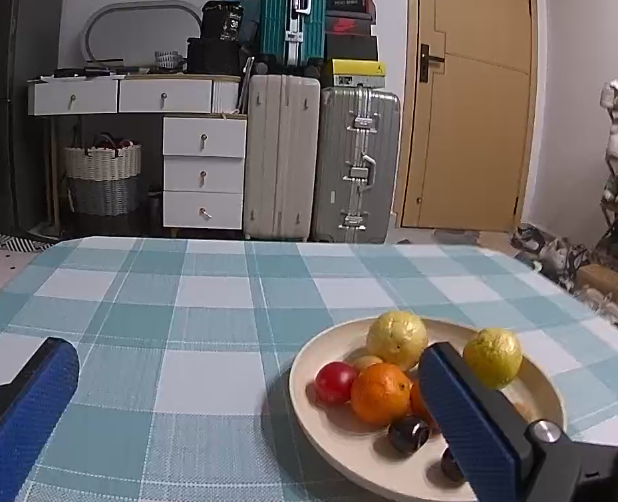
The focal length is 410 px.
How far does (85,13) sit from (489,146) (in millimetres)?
3221

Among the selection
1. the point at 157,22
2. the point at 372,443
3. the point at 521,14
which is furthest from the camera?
the point at 521,14

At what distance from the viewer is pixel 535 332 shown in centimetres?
45.7

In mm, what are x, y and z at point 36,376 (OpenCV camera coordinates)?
(-66, 33, 81)

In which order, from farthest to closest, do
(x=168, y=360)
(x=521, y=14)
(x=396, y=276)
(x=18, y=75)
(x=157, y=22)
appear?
(x=521, y=14)
(x=157, y=22)
(x=18, y=75)
(x=396, y=276)
(x=168, y=360)

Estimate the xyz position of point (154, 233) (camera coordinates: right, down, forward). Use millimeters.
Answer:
(-881, -94, 2221)

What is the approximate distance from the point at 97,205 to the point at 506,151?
307.1 cm

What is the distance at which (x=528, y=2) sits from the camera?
104.91 inches

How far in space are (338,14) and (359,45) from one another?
0.21 m

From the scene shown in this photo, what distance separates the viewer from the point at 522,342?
1.424ft

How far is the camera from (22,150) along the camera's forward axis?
75.47 inches

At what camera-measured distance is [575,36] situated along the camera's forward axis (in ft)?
7.98

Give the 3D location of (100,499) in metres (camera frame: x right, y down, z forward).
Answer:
(-0.120, 0.157, 0.194)

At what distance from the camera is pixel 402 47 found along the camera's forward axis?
2.65m

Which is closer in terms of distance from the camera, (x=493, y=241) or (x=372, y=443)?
(x=372, y=443)

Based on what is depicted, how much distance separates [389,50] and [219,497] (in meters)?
2.95

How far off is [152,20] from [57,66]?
77.1 centimetres

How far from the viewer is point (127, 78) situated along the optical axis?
1785 mm

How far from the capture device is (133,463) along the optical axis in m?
0.23

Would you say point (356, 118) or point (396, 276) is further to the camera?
point (356, 118)

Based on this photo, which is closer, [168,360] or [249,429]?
[249,429]

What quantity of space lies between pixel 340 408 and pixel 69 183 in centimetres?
222.6

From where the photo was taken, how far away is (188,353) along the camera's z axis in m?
0.36
